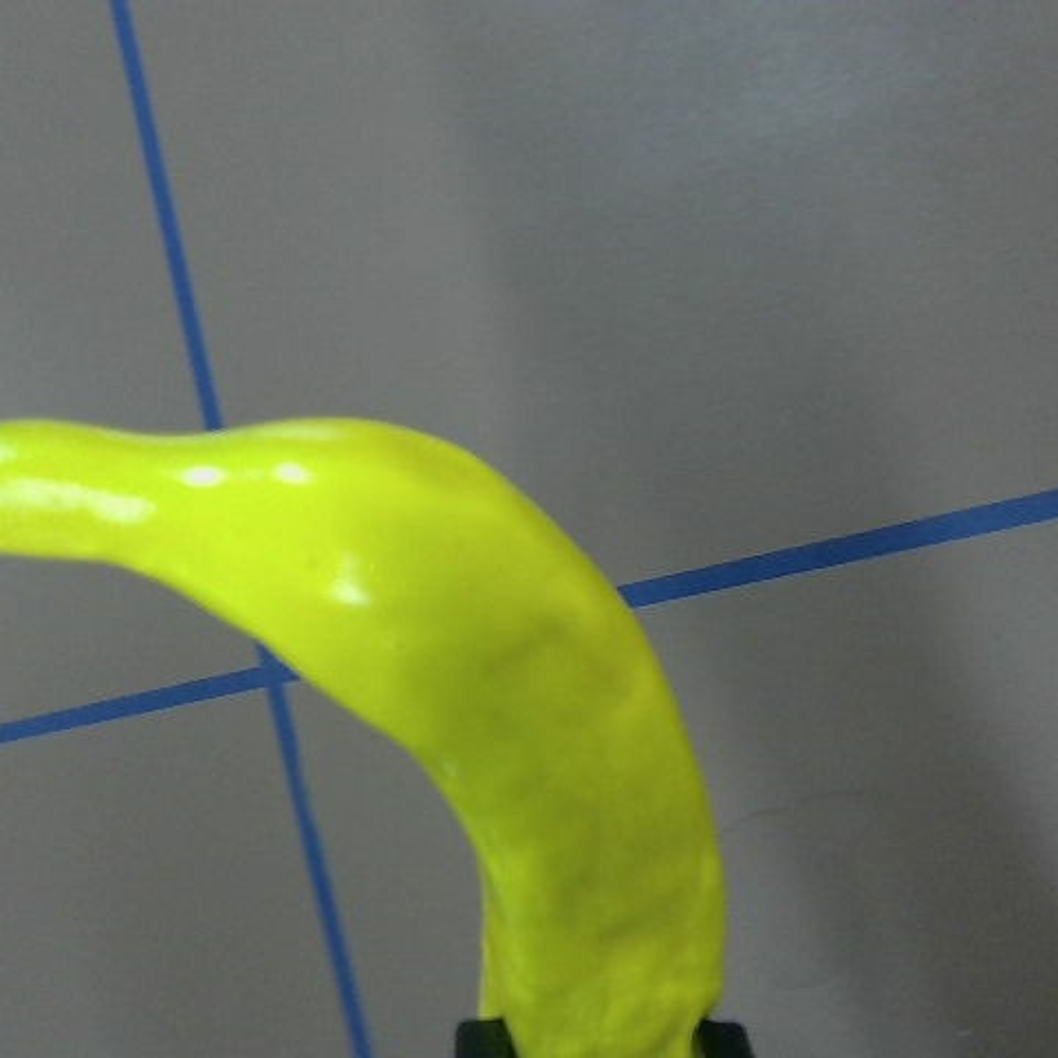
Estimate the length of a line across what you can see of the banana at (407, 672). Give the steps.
Actual span ≈ 10.4 cm
Endpoints: (145, 435), (722, 957)
Span in the image = √((722 − 145)² + (957 − 435)²) = 778 px
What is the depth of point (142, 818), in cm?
50.5
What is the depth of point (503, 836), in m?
0.130
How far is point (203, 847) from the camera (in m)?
0.493
